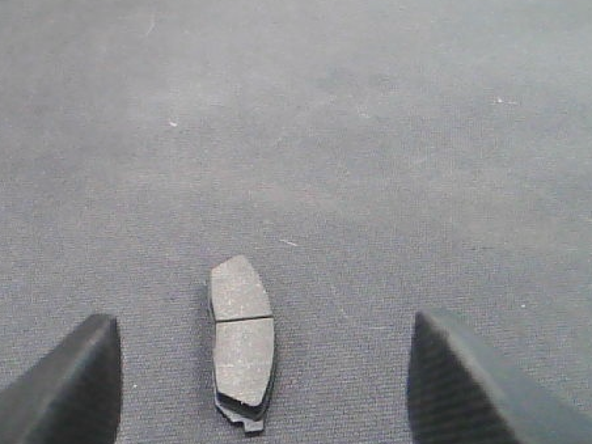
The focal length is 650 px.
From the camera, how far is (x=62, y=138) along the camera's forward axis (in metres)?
0.50

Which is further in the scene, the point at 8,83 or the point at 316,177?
the point at 8,83

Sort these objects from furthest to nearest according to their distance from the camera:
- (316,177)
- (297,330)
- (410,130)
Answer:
1. (410,130)
2. (316,177)
3. (297,330)

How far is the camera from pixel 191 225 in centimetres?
43.5

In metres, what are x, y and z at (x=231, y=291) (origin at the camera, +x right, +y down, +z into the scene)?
(-0.038, 0.041, 0.380)

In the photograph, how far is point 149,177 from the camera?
0.47 meters

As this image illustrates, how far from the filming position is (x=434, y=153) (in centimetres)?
50.5

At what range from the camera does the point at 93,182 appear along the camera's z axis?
46.2 centimetres

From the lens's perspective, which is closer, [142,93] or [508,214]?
[508,214]

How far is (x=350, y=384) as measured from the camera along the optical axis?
1.168 feet

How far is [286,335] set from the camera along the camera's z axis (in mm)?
376

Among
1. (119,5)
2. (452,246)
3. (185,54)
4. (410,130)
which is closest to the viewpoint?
(452,246)

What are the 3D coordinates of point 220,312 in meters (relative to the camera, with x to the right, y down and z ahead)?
(-0.043, 0.051, 0.369)

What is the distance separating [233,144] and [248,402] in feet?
0.76

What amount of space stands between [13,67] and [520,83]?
17.93 inches

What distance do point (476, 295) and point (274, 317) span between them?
12.5cm

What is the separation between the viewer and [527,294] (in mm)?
408

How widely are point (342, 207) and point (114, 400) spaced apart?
13.75 inches

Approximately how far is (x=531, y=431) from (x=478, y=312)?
324 millimetres

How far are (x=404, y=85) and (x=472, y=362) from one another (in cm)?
50.3

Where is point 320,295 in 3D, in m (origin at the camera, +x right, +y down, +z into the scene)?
(0.015, 0.045, 0.398)

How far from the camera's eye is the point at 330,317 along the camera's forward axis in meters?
0.39

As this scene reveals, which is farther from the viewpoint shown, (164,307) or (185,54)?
(185,54)
